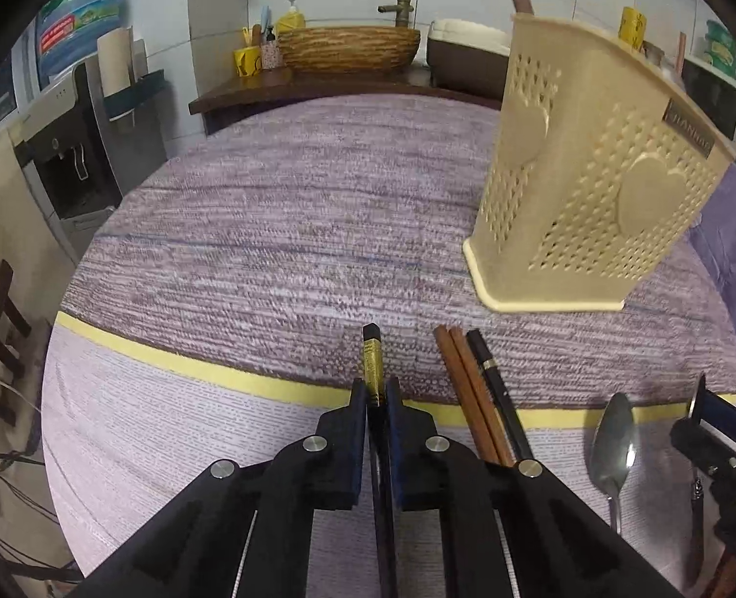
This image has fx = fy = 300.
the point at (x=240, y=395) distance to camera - 5 inches
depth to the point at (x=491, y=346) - 6 inches
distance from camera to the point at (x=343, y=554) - 3 inches
